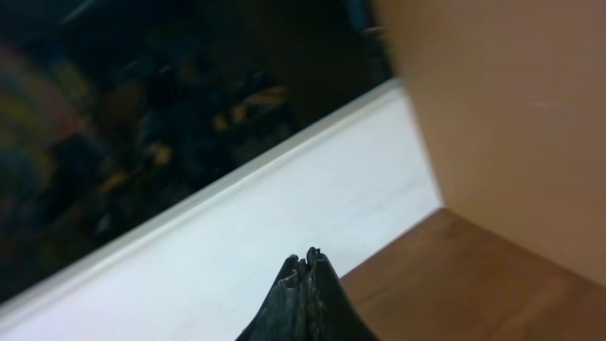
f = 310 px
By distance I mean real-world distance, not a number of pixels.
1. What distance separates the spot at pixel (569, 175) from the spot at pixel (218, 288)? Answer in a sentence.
Taking depth into account, the spot at pixel (569, 175) and the spot at pixel (218, 288) are 0.676 m apart.
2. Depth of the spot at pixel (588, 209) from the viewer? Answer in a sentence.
Along the camera's viewing axis, the spot at pixel (588, 209) is 0.487 m out.
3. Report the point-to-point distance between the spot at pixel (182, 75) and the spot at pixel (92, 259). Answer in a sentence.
As the crow flies, the spot at pixel (182, 75) to the spot at pixel (92, 259) is 1.768 m.
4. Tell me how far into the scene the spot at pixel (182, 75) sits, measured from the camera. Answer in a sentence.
From the lens, the spot at pixel (182, 75) is about 2.105 m away.
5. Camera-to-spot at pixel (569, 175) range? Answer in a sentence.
The scene depth at the spot at pixel (569, 175) is 0.482 m.
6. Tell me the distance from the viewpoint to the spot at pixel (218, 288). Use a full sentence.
The camera's distance to the spot at pixel (218, 288) comes out to 0.661 m.
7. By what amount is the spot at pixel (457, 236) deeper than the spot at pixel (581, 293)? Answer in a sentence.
Seen from the camera, the spot at pixel (457, 236) lies further off than the spot at pixel (581, 293) by about 0.219 m.
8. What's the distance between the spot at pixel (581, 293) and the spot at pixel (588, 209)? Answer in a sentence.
The vector from the spot at pixel (581, 293) to the spot at pixel (588, 209) has a length of 0.175 m.
